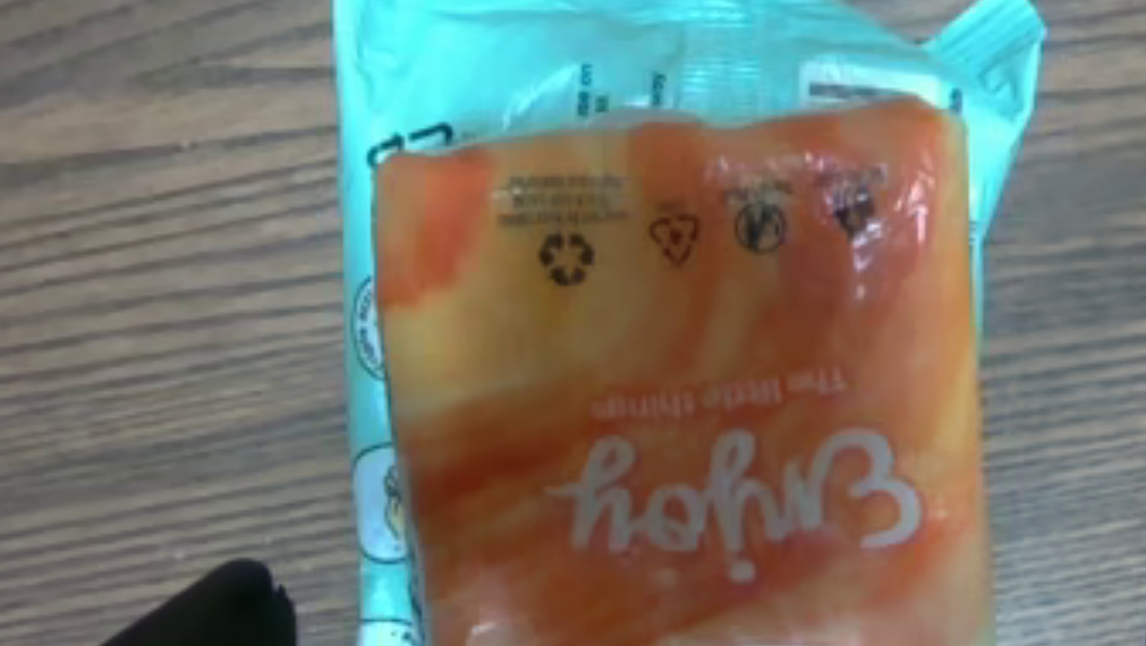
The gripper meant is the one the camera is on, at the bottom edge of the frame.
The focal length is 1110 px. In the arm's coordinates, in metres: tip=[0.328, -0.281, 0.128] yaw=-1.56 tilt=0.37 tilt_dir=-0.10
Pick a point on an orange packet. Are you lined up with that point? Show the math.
Orange packet: pixel (678, 287)
Going straight down, the gripper lands at: (690, 619)
Gap right in the image: about -0.002 m
Gap up in the image: about 0.029 m
Image right, in the arm's axes = (cos(yaw), sin(yaw)) = (cos(-1.56), sin(-1.56)) = (0.011, -1.000)
Image up, in the arm's axes = (-sin(yaw), cos(yaw)) = (1.000, 0.011)
Move = gap right * image right + gap up * image up = -0.002 * (0.011, -1.000) + 0.029 * (1.000, 0.011) = (0.029, 0.002) m
Goal = tip + move = (0.328, -0.281) + (0.029, 0.002) = (0.357, -0.279) m
Distance to move = sqrt(0.029^2 + 0.002^2) = 0.029 m
Lined up (within 0.02 m)? 0.029 >= 0.02, so no
